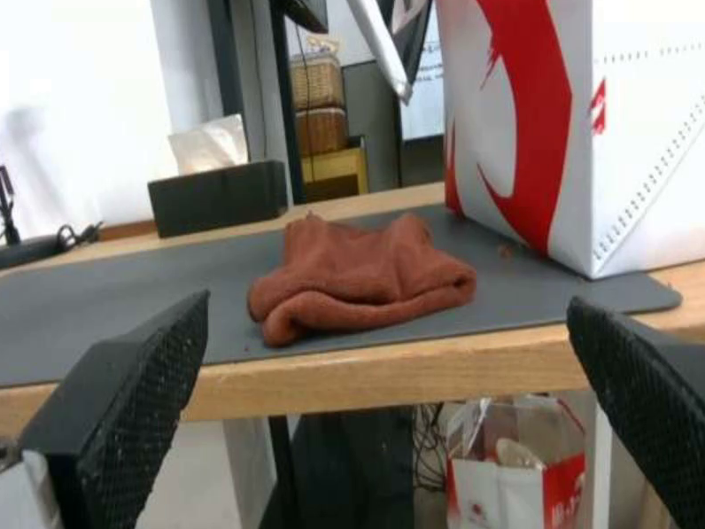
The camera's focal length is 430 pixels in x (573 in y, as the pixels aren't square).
Question: What is the distance between the camera and the spot at pixel (701, 139)? Give it in mm. Tell me briefly.
Answer: It's roughly 248 mm from the lens.

Question: closer to camera: the spot at pixel (260, 346) or the spot at pixel (182, 465)? Tell me briefly.
Answer: Should be the spot at pixel (260, 346).

Question: Between the spot at pixel (285, 347) and the spot at pixel (536, 41), what's the distance? Give it in mm. Tell me briefly.
Answer: Approximately 218 mm.

Question: I'm trying to tell which is farther from the camera, the spot at pixel (586, 177) or the spot at pixel (236, 136). Tell me briefly.
Answer: The spot at pixel (236, 136) is further.

Question: How far does the spot at pixel (285, 347) lie from the point of view of this shot? Give it in mm. Tell me briefly.
Answer: Looks like 241 mm.

Question: From the camera, how far is the spot at pixel (536, 41)? Give it in mm. Tell me briefly.
Answer: The spot at pixel (536, 41) sits about 285 mm away.

Question: distance the spot at pixel (182, 465) and the spot at pixel (701, 139)
Give it in mm. Tell me briefly.
Answer: roughly 1032 mm

Question: Please compute the straight-line distance between the spot at pixel (236, 136) and the spot at pixel (260, 346). Give it in mm. Tell me briefly.
Answer: My estimate is 594 mm.

